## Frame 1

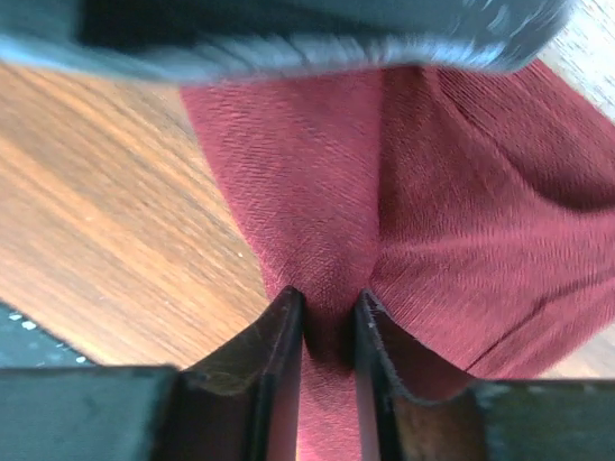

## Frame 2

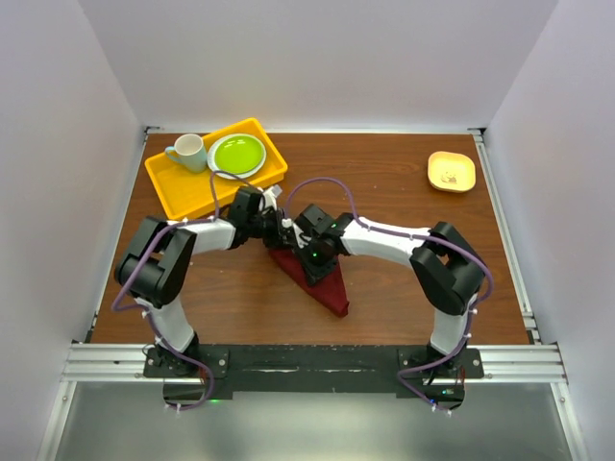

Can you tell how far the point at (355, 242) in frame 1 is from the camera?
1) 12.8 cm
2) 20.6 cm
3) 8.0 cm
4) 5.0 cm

1) 12.8 cm

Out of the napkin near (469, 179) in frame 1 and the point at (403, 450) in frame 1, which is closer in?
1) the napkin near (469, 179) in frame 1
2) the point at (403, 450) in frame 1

2) the point at (403, 450) in frame 1

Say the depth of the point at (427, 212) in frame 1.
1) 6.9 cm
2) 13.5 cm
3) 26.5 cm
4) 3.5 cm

2) 13.5 cm

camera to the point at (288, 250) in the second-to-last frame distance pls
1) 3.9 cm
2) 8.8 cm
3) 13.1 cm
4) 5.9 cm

3) 13.1 cm

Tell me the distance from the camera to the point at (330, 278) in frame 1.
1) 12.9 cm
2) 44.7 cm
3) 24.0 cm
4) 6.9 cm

1) 12.9 cm

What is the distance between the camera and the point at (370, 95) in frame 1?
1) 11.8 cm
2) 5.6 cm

1) 11.8 cm

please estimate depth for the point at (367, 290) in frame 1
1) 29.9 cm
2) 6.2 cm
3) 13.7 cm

3) 13.7 cm

